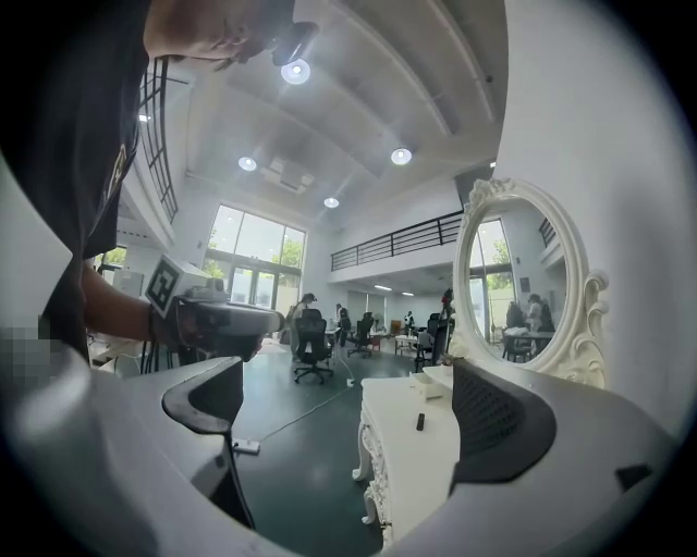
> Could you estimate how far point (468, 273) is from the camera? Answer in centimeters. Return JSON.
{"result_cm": 65.2}
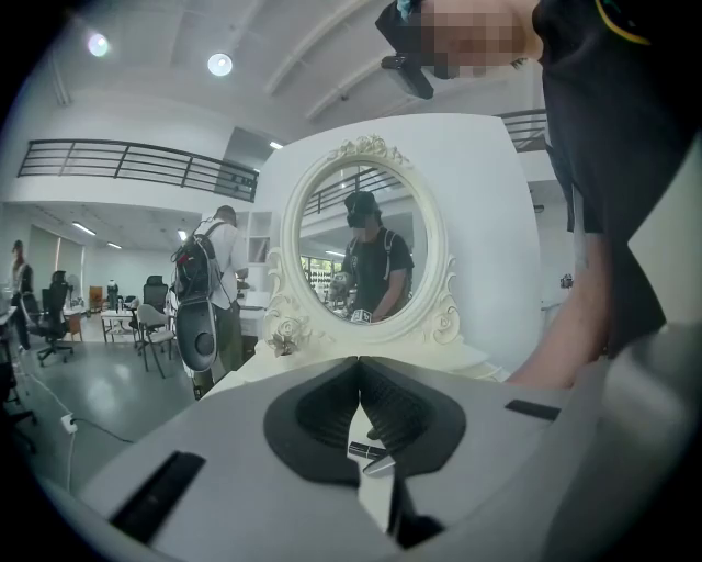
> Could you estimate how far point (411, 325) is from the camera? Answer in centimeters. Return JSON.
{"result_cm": 51.0}
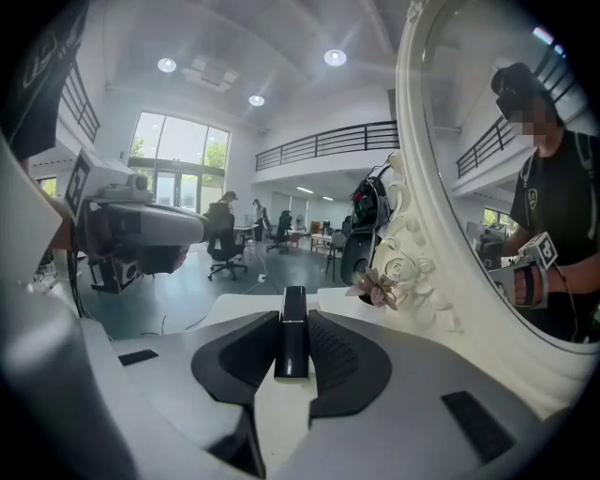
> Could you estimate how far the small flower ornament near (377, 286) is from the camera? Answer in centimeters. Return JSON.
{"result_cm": 21.5}
